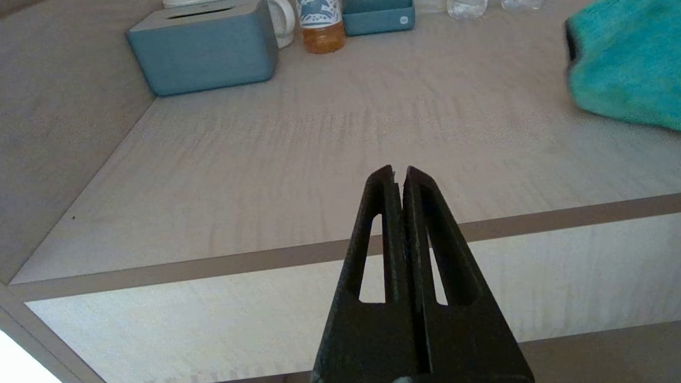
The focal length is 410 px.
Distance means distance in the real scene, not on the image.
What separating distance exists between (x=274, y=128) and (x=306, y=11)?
0.707ft

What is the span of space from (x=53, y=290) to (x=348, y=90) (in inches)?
12.77

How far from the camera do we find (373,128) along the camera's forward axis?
1.269ft

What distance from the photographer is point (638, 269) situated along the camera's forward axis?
282 millimetres

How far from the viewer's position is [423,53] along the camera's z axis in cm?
52.4

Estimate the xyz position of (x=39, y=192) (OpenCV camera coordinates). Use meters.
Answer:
(-0.233, 0.001, 0.330)

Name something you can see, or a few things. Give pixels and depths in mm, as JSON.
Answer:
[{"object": "tabletop", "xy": [336, 134], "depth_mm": 388}, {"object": "cloth", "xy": [669, 58], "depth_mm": 281}]

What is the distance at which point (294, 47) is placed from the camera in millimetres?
611

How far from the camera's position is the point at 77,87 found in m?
0.389

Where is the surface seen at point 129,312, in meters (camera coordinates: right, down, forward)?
(-0.147, 0.085, 0.293)

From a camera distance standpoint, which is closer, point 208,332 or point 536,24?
point 208,332

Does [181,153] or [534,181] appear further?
[181,153]

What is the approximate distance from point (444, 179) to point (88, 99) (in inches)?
13.41

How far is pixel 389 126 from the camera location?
1.262 ft

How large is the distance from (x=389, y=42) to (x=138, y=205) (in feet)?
1.287

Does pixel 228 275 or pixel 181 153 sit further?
pixel 181 153

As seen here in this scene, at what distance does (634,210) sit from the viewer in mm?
258

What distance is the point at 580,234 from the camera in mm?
261
